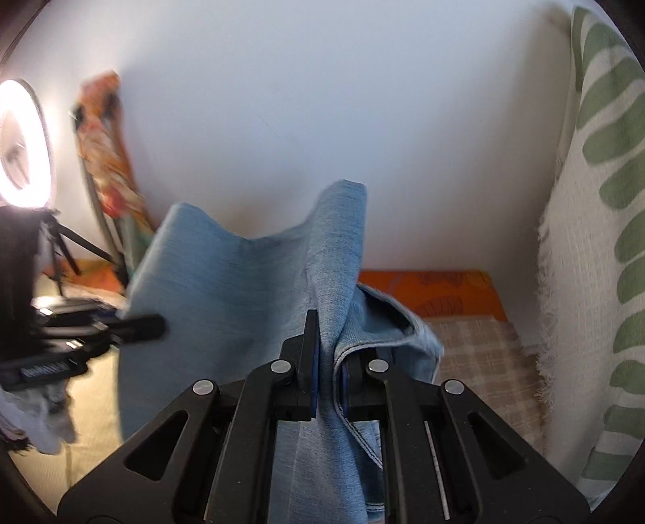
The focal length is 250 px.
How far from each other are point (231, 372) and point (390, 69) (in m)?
0.306

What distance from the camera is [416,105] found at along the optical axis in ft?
0.703

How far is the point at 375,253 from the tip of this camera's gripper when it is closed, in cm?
22.3

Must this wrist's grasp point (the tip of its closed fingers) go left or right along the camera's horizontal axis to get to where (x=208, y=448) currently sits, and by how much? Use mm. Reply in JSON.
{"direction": "left", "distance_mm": 34}

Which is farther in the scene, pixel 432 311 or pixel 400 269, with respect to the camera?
pixel 400 269

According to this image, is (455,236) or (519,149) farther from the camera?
(455,236)

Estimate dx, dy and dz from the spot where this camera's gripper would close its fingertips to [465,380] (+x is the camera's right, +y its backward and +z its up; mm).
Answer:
(137, -72, -88)

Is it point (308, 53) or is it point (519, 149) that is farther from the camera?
point (519, 149)

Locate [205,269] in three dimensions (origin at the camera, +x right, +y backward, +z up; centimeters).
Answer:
(-9.2, -17.7, -1.0)

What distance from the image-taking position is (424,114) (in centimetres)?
22.0

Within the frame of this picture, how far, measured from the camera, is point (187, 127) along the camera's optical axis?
0.232 metres

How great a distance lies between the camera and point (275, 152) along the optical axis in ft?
0.846

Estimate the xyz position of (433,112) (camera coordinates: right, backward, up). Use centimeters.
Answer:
(11.3, -21.7, 15.1)

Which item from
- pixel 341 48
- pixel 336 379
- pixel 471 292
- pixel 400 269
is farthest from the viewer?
pixel 400 269

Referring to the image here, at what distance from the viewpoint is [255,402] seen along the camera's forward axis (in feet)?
0.200

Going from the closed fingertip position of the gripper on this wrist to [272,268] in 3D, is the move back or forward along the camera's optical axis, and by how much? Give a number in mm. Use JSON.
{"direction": "forward", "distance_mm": 79}

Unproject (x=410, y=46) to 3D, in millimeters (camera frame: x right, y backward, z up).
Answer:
(82, -172, 204)

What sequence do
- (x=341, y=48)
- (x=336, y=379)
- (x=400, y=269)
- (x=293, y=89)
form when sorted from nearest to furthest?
1. (x=336, y=379)
2. (x=341, y=48)
3. (x=293, y=89)
4. (x=400, y=269)

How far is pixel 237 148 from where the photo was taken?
25.3 cm

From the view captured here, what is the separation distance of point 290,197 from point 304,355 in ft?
0.776

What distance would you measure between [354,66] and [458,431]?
27.2cm

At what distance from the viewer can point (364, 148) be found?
252mm

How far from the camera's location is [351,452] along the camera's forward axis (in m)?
0.086

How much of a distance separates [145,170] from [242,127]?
0.159 m

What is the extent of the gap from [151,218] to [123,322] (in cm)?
24.0

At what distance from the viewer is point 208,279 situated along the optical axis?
177 millimetres

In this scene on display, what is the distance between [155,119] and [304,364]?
314mm
